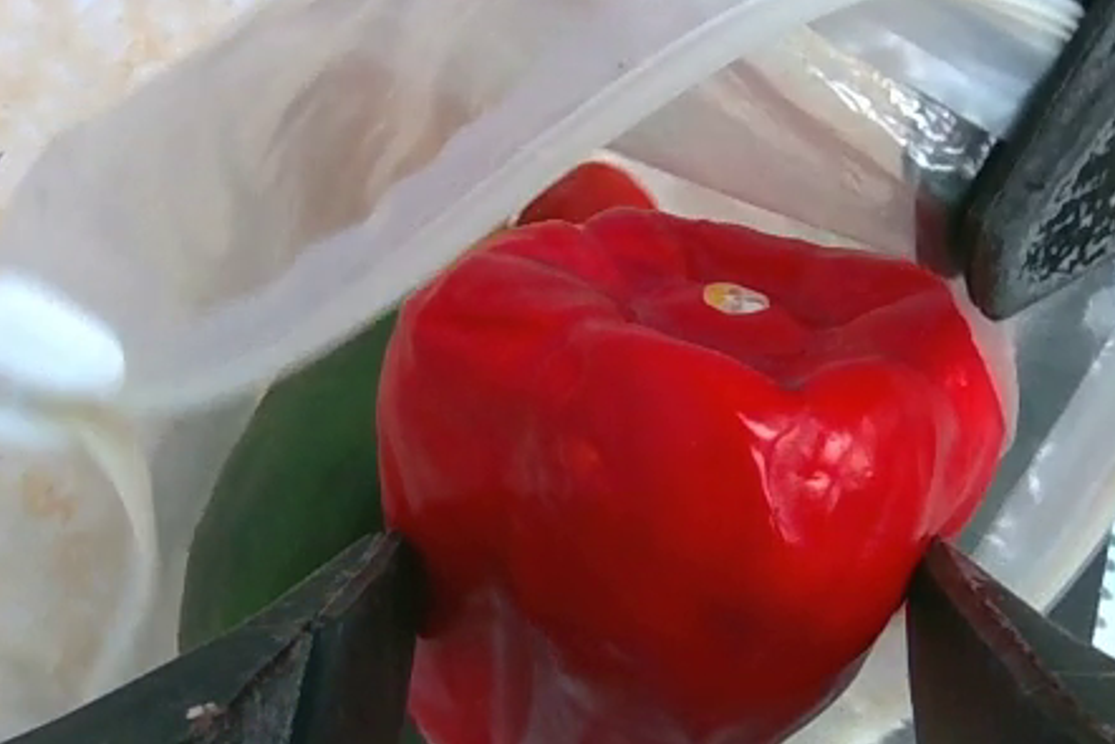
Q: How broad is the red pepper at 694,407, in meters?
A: Roughly 0.065 meters.
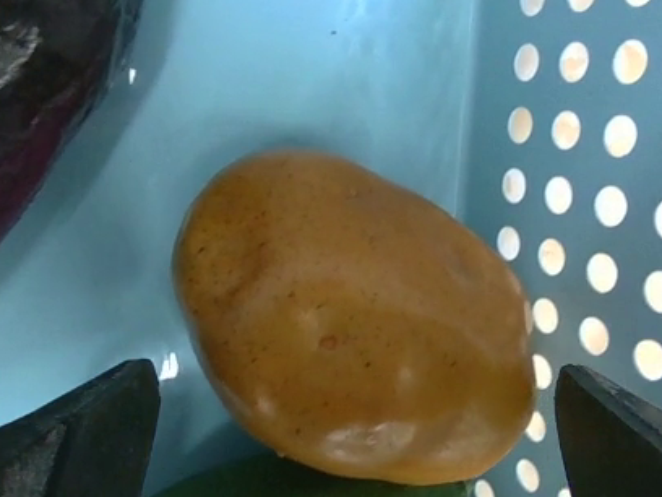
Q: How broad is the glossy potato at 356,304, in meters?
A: Roughly 0.079 meters.
